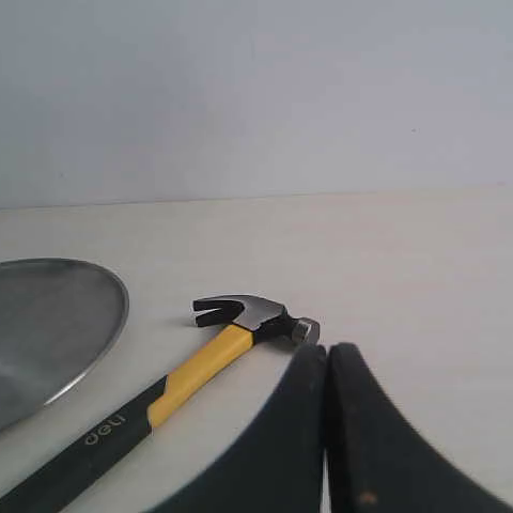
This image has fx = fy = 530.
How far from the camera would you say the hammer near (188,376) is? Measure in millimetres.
376 mm
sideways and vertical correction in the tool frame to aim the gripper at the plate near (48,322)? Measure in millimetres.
left by 240 mm, down by 161 mm
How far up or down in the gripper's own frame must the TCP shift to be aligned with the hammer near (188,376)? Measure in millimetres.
down by 152 mm
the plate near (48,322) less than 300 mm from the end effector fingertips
no
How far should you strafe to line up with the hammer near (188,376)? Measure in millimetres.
left by 96 mm
